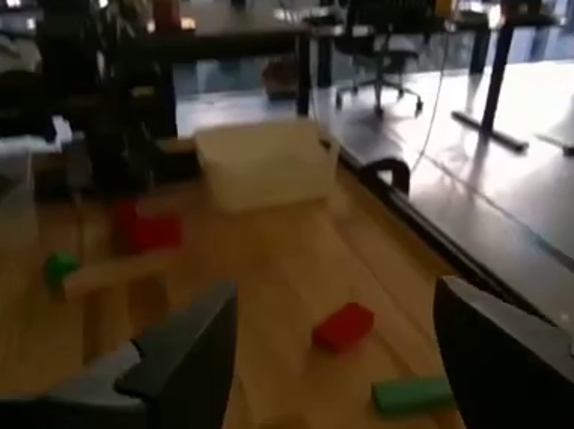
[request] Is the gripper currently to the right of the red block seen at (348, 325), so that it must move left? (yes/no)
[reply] No
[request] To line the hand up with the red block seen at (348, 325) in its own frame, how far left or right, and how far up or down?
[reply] 1.6 inches right, 8.4 inches down
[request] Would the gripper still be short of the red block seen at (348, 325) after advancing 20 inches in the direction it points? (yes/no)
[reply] No
